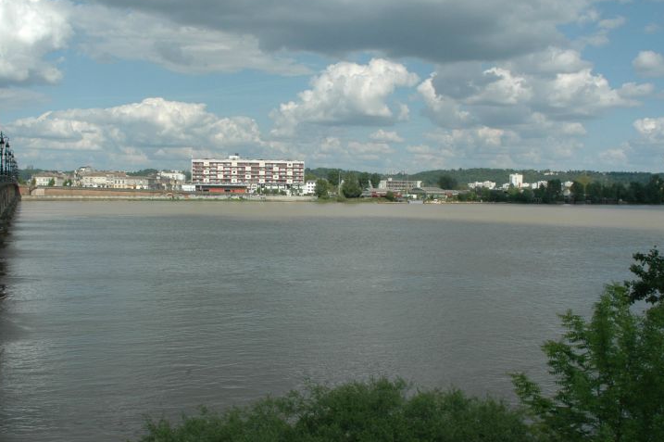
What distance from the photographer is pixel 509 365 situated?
69.6 feet

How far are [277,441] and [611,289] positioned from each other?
578 centimetres

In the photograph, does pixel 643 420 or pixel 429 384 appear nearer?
pixel 643 420

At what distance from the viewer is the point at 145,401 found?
54.7ft

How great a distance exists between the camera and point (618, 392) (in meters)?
9.50

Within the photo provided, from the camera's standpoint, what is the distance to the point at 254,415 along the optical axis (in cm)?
949

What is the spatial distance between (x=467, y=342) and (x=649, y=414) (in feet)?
49.7

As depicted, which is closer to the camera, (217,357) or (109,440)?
(109,440)

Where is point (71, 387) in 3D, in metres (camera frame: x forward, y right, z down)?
(17.68, -6.51, 4.17)

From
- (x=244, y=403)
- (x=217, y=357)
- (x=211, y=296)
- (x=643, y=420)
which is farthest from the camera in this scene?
(x=211, y=296)

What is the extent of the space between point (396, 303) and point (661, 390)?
2293 cm

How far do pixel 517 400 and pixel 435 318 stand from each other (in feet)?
37.2

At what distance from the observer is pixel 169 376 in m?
18.9

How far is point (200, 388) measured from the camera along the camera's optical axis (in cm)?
1773

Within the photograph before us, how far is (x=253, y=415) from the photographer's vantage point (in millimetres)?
9484

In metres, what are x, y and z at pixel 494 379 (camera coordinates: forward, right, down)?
(19.61, 4.39, 4.30)

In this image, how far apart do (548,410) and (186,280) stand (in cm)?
3016

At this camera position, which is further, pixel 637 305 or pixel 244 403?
pixel 637 305

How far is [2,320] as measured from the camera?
26.1m

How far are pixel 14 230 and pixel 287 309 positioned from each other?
53994 mm

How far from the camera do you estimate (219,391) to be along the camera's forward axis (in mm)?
17563

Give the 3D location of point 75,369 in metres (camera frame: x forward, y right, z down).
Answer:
(19.49, -7.07, 4.09)

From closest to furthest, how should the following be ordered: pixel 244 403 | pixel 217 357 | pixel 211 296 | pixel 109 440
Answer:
pixel 109 440
pixel 244 403
pixel 217 357
pixel 211 296
